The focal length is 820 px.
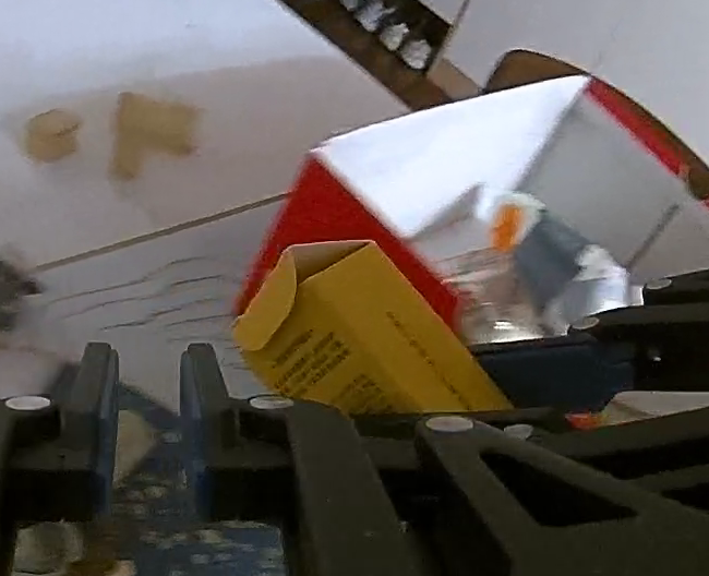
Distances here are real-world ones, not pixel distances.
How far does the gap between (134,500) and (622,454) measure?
236mm

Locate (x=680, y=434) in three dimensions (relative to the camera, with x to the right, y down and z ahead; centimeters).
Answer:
(5.5, 2.5, 12.7)

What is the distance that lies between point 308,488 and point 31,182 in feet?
1.199

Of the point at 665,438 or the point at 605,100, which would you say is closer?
the point at 665,438

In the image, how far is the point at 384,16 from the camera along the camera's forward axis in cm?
235.2

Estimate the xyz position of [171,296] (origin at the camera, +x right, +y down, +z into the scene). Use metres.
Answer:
(-0.089, 0.004, 0.396)

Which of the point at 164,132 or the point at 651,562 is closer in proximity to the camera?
the point at 651,562

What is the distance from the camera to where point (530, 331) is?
42.8 cm

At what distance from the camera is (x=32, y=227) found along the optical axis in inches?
15.14

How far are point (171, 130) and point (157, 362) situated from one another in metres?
0.162

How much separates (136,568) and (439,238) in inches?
11.53

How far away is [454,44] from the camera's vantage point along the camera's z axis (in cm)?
223.9

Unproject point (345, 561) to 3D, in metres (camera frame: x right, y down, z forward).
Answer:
(0.000, 0.024, 0.070)

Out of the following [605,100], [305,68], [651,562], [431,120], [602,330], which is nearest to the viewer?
[651,562]

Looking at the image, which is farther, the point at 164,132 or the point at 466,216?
the point at 466,216

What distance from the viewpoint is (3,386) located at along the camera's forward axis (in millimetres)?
320

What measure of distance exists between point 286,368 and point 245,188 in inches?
12.02

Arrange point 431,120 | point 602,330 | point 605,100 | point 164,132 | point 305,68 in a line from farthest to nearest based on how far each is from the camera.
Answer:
point 305,68 > point 605,100 > point 164,132 > point 431,120 > point 602,330

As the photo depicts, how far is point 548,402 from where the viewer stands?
18.9 cm

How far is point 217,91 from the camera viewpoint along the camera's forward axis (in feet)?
1.743

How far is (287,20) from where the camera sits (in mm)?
641

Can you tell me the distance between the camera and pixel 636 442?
0.127m

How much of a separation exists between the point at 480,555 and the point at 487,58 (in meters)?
2.235
